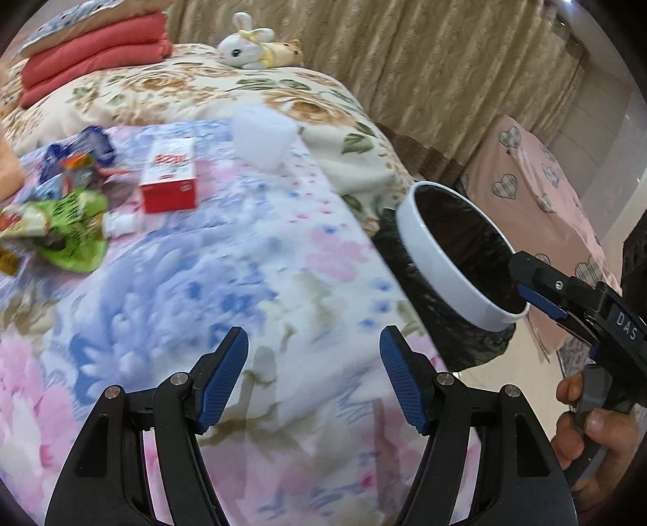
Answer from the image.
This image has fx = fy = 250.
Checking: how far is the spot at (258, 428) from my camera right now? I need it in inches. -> 4.2 in
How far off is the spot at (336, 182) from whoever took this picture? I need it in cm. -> 42.1 cm
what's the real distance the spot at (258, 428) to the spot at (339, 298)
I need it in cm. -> 10.4 cm
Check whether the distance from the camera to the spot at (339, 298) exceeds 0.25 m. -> No
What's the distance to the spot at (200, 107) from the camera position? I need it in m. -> 0.352 m
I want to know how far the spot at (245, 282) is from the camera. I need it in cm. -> 16.3 cm
